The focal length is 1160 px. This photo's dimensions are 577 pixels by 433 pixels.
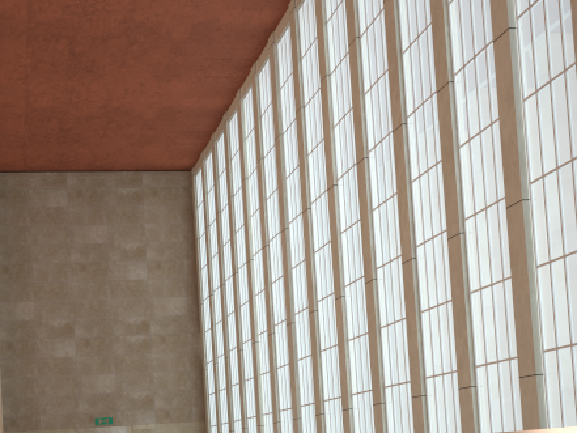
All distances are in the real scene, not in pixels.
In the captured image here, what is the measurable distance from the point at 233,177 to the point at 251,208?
409 cm

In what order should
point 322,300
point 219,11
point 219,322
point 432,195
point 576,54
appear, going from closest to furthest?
point 576,54 < point 432,195 < point 322,300 < point 219,11 < point 219,322

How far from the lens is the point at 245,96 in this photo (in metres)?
50.0

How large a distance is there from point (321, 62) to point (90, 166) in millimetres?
26412

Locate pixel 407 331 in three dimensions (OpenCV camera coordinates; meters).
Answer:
(3.09, 2.98, 29.97)

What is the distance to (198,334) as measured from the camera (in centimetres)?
6208

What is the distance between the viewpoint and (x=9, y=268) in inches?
2383

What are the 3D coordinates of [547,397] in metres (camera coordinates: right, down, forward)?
(5.08, 3.52, 22.48)

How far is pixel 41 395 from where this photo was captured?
195 ft

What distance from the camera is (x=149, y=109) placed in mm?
52587

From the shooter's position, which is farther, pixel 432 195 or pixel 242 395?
pixel 242 395

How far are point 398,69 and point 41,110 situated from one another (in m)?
25.1

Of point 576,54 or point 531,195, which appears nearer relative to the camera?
point 576,54

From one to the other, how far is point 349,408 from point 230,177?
65.6ft

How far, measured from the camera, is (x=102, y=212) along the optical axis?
204 feet

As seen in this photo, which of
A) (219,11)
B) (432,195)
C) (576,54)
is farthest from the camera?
(219,11)

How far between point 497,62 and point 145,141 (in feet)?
115

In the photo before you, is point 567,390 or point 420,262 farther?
point 420,262

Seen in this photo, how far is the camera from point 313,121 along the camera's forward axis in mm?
39461

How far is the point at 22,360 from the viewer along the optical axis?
59657mm

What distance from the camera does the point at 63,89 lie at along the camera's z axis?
161ft

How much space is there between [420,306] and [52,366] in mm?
34799

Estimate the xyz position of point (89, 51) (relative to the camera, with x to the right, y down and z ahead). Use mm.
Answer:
(-7540, -6162, 45085)
